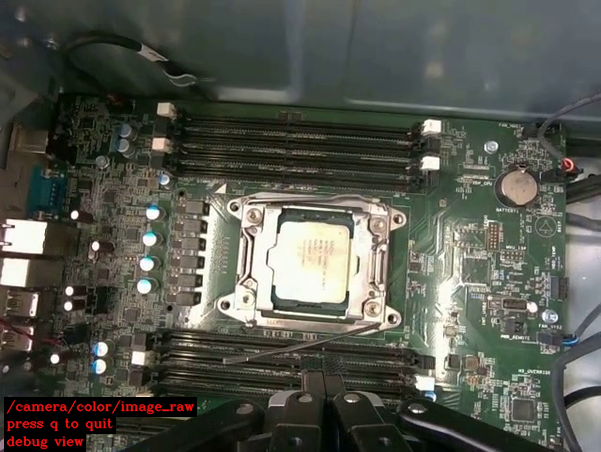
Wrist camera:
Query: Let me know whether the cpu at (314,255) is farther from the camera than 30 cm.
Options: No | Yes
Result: No
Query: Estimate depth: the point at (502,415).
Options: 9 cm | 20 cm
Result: 20 cm
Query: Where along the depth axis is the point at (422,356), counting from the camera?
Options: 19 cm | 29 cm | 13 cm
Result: 19 cm
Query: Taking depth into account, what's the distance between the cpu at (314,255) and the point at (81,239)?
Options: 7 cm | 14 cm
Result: 14 cm
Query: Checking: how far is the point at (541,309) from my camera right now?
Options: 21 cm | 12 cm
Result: 21 cm
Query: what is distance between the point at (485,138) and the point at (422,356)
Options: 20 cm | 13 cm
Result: 13 cm
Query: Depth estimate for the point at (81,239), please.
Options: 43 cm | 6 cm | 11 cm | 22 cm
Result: 22 cm
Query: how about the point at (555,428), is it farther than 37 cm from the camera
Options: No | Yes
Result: No
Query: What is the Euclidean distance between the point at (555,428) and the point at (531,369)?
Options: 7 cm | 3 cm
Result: 3 cm
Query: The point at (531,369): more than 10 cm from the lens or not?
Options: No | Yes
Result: Yes
